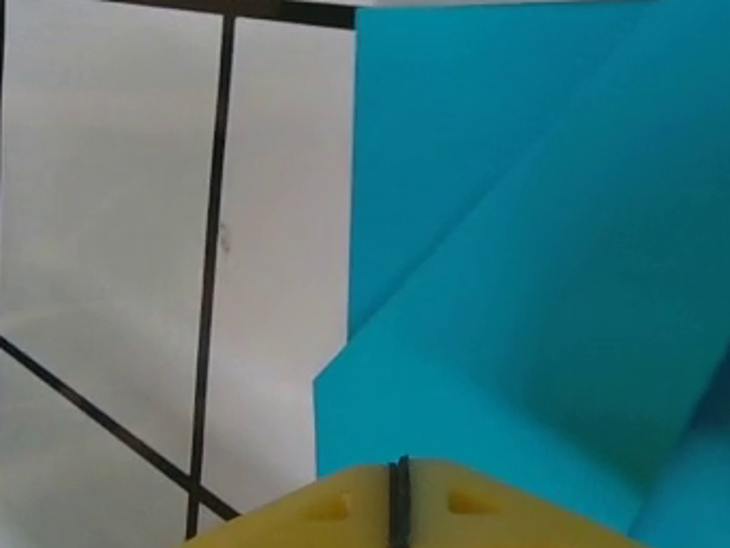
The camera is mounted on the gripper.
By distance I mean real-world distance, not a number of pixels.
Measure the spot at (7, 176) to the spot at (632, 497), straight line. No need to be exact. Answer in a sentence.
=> The spot at (7, 176) and the spot at (632, 497) sit about 0.19 m from each other.
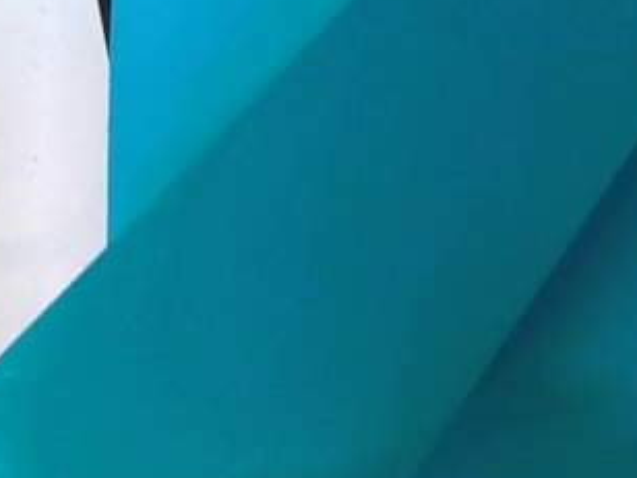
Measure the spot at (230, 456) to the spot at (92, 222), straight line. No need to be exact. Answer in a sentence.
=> The spot at (230, 456) and the spot at (92, 222) sit about 0.05 m from each other.
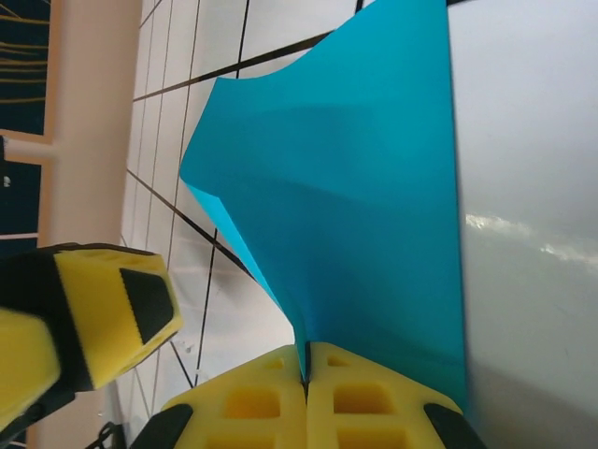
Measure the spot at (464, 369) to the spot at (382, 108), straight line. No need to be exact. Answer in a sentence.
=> The spot at (464, 369) and the spot at (382, 108) sit about 0.07 m from each other.
